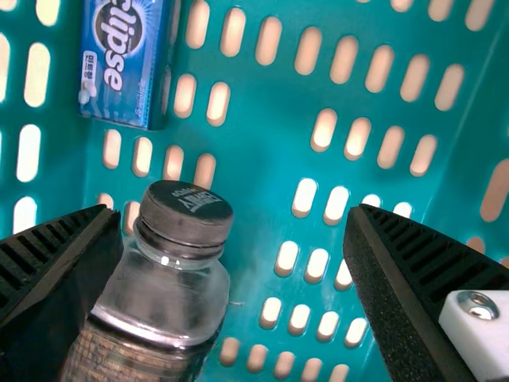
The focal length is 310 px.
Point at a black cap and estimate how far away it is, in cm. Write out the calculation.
Location: (180, 211)
Edge pixels: (141, 201), (230, 227)
Apparent span = √((230 − 141)² + (227 − 201)²) = 93 px
Physical span ≈ 3.8 cm
Distance = focal length × physical span ÷ apparent span = 310 × 3.8 ÷ 93 = 12.7 cm
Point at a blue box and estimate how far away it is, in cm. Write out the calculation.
Location: (122, 33)
Edge pixels: (82, 59), (156, 64)
Apparent span = √((156 − 82)² + (64 − 59)²) = 74 px
Physical span ≈ 3.4 cm
Distance = focal length × physical span ÷ apparent span = 310 × 3.4 ÷ 74 = 14.2 cm
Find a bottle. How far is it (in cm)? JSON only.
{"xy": [153, 326], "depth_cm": 11.4}
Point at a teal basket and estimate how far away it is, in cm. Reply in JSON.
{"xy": [402, 126], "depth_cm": 15.8}
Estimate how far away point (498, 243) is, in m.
0.124
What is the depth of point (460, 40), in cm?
14.7
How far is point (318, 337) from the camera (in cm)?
19.0
